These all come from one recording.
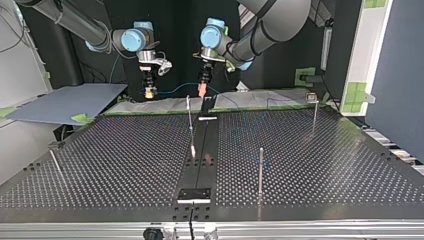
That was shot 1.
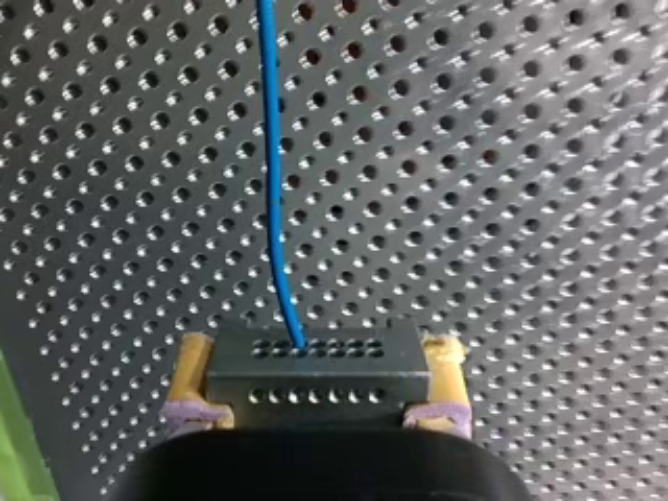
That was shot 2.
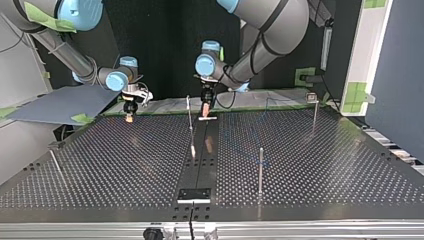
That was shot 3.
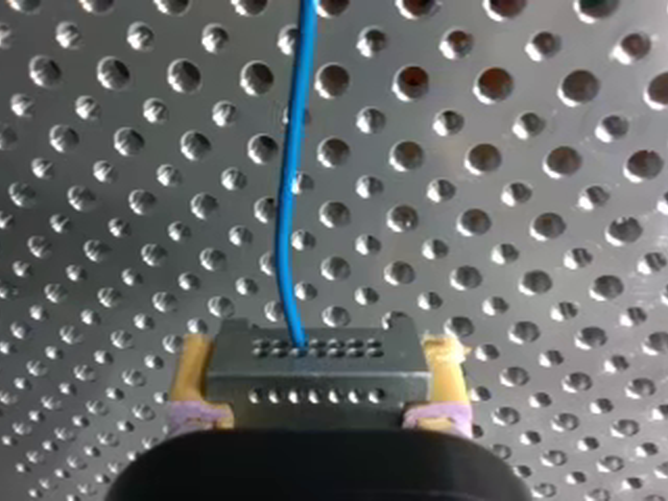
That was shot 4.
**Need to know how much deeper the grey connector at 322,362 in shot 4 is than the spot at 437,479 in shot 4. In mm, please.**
The grey connector at 322,362 in shot 4 sits 36 mm further back.

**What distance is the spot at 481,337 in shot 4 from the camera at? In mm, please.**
Looks like 206 mm.

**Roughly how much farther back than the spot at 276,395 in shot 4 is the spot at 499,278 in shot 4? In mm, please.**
Just about 79 mm.

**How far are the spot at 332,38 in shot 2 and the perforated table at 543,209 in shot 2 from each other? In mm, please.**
About 138 mm apart.

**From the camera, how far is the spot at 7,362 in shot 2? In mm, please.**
385 mm from the camera.

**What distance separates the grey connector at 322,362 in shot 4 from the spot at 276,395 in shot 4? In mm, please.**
It comes to 10 mm.

